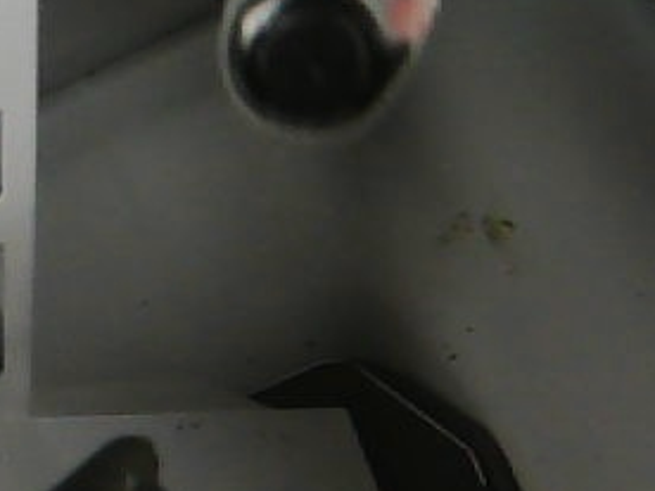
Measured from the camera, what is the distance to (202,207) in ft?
4.194

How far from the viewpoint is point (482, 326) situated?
3.695 feet

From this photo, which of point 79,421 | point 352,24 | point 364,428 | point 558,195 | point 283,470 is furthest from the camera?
point 558,195

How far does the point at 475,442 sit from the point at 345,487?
6.79 inches

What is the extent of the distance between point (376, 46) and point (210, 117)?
1.200 metres

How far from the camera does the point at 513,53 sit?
1.227 meters

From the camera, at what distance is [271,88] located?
128 millimetres

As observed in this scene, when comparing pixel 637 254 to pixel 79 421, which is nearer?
pixel 79 421

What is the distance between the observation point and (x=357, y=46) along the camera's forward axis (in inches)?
5.05

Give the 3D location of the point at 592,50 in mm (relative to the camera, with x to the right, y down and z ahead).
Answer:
(277, -204, 1199)

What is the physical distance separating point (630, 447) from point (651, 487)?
0.131ft

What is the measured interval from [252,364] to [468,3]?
0.453 meters

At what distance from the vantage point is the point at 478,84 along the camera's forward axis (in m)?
1.229

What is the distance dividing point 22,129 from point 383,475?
576mm

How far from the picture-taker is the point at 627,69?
3.864 ft

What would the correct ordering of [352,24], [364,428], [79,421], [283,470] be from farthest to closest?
[364,428] → [283,470] → [79,421] → [352,24]

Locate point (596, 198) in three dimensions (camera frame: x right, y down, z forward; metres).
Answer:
(0.266, -0.047, 1.137)

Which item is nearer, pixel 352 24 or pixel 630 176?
pixel 352 24

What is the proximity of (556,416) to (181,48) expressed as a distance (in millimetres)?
611

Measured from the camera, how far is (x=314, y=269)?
1.212 meters

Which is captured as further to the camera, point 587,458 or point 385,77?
point 587,458

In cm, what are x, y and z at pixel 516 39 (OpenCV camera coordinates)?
(20.2, -22.2, 123.4)

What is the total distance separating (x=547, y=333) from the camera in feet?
3.611
